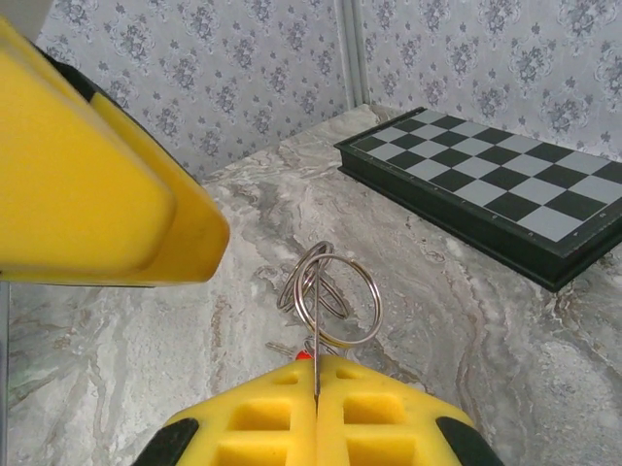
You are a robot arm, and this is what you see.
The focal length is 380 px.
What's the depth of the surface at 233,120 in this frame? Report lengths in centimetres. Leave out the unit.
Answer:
73.0
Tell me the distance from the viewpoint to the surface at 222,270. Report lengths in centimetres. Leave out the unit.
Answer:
46.0
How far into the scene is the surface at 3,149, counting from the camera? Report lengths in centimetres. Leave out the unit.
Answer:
5.0
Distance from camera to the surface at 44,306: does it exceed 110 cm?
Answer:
no
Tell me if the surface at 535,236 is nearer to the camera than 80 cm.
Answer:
yes
